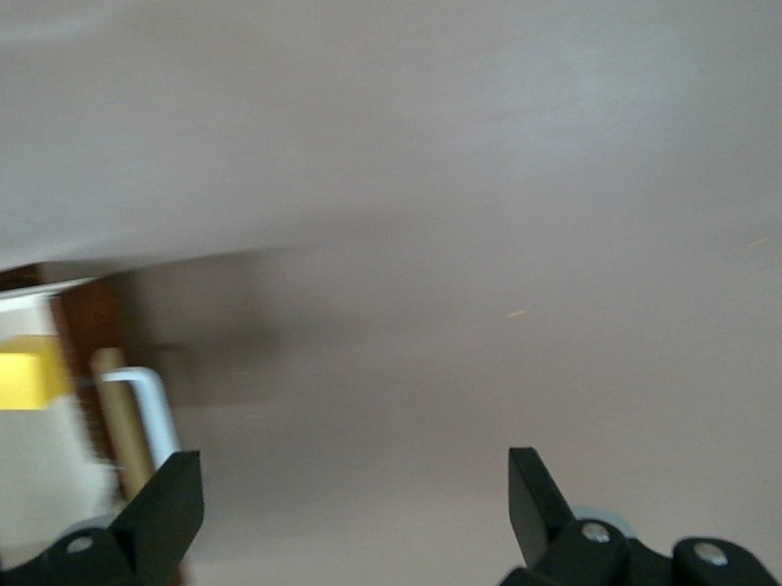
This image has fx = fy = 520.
the white U-shaped handle at <146, 381> offset from gripper (L/R) (cm; use signs: + is right)	-19.3
remaining stroke from fingertips to the small yellow block at <19, 373> (cm)	25.3
the small yellow block at <19, 373> L/R of the jaws	left
